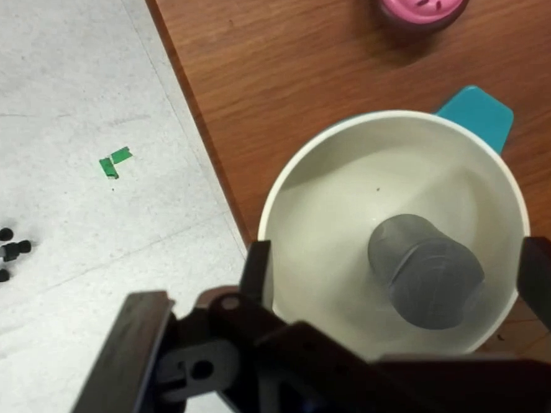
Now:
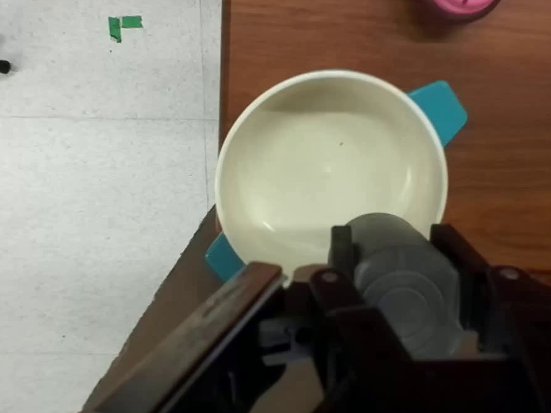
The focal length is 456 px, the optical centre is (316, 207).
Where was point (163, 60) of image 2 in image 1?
[162, 176]
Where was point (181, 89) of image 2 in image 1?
[188, 195]
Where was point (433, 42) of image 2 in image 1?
[421, 57]
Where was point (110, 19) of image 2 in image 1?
[101, 161]
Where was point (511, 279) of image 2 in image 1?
on the gripper
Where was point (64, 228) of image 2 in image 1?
hidden
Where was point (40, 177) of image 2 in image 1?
[95, 332]
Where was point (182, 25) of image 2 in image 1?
[166, 137]
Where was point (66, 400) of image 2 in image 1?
out of view
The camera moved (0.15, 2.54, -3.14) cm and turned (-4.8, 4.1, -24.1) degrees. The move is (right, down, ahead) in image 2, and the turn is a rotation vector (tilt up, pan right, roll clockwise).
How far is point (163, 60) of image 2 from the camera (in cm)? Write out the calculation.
Same point in image 1: (162, 176)
Lens distortion: small
Without the rotation = (162, 176) rotated by (4.8, -4.1, 24.1) degrees = (159, 67)
Disparity in y = 67 − 60 = 7 px, too small to triangulate
Depth by eye ≈ 97.4 cm
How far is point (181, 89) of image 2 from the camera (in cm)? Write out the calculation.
Same point in image 1: (188, 195)
Lens distortion: small
Without the rotation = (188, 195) rotated by (4.8, -4.1, 24.1) degrees = (176, 97)
Disparity in y = 97 − 89 = 8 px, too small to triangulate
Depth by eye ≈ 99.0 cm
